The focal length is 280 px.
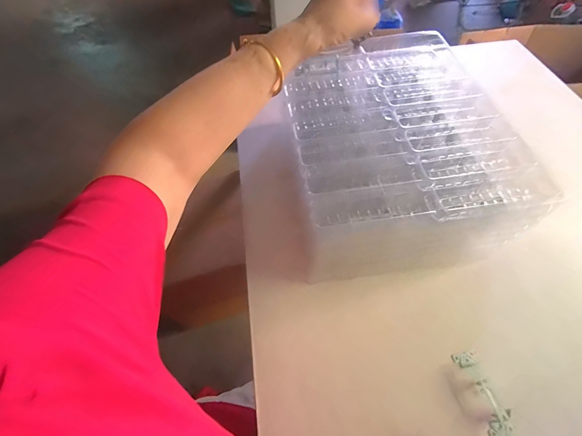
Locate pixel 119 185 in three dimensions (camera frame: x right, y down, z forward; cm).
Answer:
(-15.4, -2.9, 25.3)

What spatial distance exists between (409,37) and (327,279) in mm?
530

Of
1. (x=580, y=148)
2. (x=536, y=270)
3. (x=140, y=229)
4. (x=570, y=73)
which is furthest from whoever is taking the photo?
(x=570, y=73)

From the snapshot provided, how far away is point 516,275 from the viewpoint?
1.792 ft

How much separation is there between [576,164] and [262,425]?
1118 mm

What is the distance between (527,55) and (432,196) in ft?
3.00

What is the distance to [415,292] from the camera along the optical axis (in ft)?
1.57

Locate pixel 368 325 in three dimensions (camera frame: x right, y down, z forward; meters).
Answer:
(0.126, 0.175, 0.456)

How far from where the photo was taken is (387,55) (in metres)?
0.58

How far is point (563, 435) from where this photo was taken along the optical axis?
1.277 feet

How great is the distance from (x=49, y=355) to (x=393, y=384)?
427mm

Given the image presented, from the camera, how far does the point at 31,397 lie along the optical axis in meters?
0.14

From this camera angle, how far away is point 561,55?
185.3cm

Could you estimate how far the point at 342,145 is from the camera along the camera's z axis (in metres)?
0.46

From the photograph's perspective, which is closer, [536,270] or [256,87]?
[256,87]

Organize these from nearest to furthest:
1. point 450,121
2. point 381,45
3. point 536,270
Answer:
point 450,121
point 536,270
point 381,45

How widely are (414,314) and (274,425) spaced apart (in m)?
0.27

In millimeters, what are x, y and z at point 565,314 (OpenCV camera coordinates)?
(471, 165, 483)

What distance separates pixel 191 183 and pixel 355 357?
0.35m

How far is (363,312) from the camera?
0.46 metres

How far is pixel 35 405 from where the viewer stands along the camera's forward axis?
144 millimetres

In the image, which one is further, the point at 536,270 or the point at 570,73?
the point at 570,73
